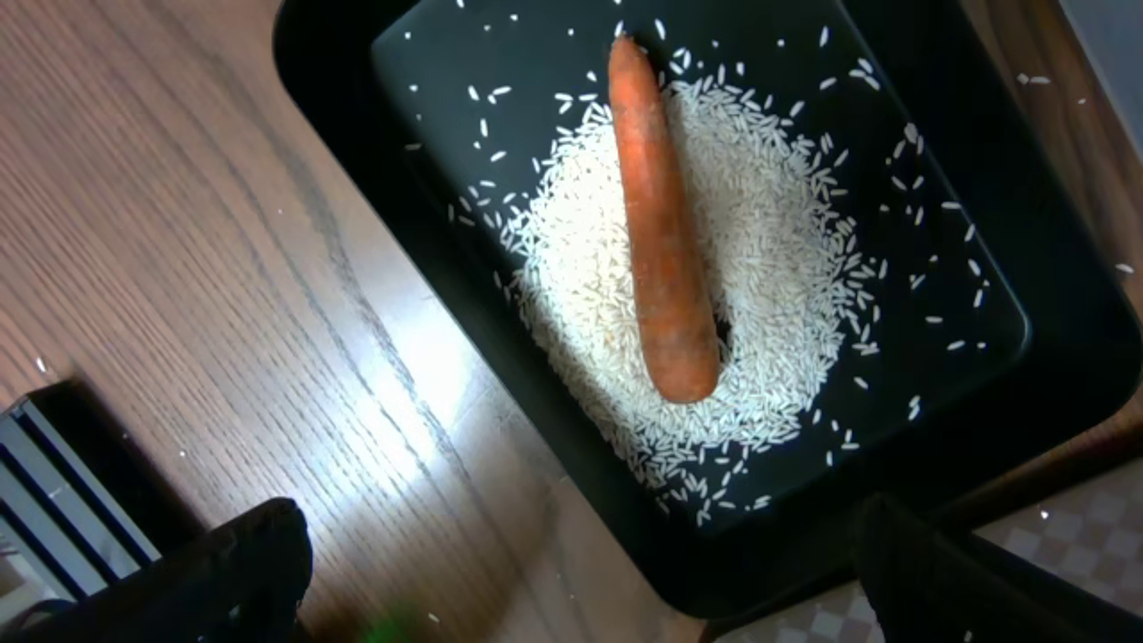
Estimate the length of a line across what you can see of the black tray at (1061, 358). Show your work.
Actual size ≈ 19.1 cm
Opposite edges: (474, 342), (975, 42)
Size in the image = √((975 − 474)² + (342 − 42)²) = 584 px
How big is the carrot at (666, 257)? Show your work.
Actual size ≈ 13.0 cm
Opposite edges: (634, 43), (688, 402)
Size in the image = √((688 − 634)² + (402 − 43)²) = 363 px
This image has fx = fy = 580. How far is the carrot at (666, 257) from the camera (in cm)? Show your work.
Depth = focal length × actual size ÷ size in the image = 580 × 13.0 ÷ 363 = 20.8 cm
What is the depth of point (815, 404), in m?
0.24
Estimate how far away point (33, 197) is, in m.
0.25
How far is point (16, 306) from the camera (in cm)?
26.4
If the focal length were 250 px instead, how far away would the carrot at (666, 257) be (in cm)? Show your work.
Depth = focal length × actual size ÷ size in the image = 250 × 13.0 ÷ 363 = 9.0 cm
